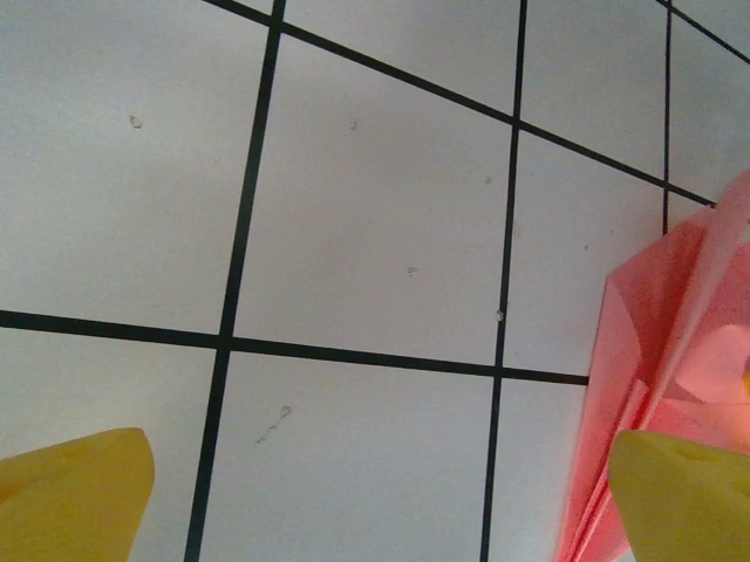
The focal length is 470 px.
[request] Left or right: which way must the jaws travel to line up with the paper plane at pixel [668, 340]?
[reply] right
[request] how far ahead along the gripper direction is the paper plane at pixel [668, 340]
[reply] about 11.7 cm
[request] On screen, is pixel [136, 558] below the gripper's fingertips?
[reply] yes
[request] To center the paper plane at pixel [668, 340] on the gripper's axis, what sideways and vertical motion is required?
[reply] 14.0 cm right, then 5.0 cm down
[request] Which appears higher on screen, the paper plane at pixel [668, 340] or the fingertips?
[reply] the paper plane at pixel [668, 340]
